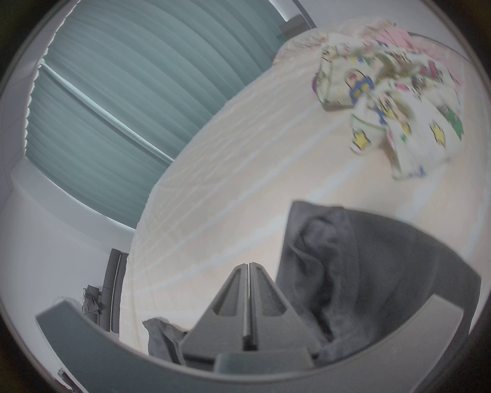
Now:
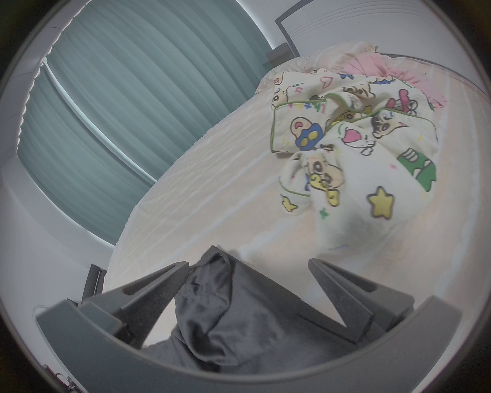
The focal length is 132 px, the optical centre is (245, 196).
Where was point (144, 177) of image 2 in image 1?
[161, 157]
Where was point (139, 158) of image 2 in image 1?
[154, 139]
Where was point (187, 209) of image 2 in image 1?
[225, 171]
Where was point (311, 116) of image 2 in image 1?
[364, 69]
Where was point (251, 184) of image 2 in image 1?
[304, 135]
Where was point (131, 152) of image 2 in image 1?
[146, 133]
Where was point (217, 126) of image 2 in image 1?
[237, 98]
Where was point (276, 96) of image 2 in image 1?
[327, 51]
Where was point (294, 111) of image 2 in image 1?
[349, 63]
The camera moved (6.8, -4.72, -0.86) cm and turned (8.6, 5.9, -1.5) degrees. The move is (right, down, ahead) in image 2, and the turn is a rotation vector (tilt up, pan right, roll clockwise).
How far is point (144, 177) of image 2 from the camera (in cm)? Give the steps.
Same point in image 1: (161, 157)
Lens distortion: too large to triangulate
Depth ≈ 121.1 cm
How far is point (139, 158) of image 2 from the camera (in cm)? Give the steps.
Same point in image 1: (154, 139)
Lens distortion: too large to triangulate
Depth ≈ 110.0 cm
